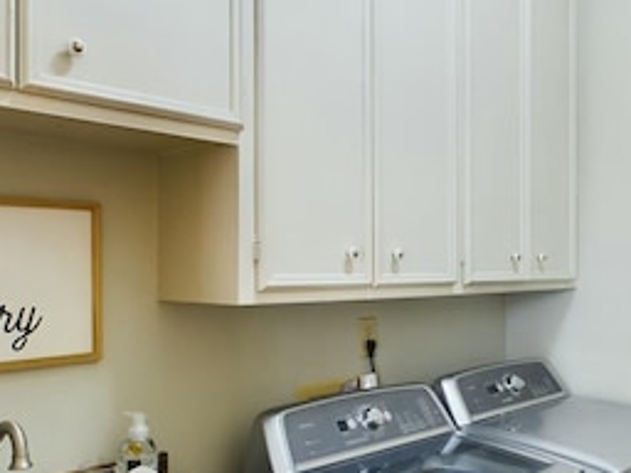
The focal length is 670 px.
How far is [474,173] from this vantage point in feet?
6.13

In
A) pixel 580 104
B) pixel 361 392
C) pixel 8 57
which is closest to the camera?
pixel 8 57

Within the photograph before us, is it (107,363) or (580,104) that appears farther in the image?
(580,104)

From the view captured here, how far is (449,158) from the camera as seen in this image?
70.2 inches

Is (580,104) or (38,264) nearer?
(38,264)

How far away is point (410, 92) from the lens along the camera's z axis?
1690mm

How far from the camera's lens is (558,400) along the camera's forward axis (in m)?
2.23

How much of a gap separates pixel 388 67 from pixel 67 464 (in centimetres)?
113

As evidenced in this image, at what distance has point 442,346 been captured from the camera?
2273 millimetres

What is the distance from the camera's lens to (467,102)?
1.84 metres

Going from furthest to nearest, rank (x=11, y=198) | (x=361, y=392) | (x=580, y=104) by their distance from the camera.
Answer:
(x=580, y=104)
(x=361, y=392)
(x=11, y=198)

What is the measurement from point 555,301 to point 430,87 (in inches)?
43.3

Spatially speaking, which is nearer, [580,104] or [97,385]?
[97,385]

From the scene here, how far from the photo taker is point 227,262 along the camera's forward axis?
4.45 ft

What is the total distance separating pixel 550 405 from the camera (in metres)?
2.16

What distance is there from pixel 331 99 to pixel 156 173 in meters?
0.43

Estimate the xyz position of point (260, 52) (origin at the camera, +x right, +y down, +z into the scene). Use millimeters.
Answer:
(-99, -356, 1383)

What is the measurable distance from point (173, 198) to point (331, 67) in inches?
17.6

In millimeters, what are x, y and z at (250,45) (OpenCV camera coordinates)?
(-117, -365, 1366)

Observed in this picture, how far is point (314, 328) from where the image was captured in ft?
6.14

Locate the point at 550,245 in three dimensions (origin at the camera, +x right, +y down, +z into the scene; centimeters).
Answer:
(80, 3, 219)

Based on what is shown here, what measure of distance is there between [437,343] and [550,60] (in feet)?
3.33

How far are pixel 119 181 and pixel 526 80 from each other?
127 centimetres
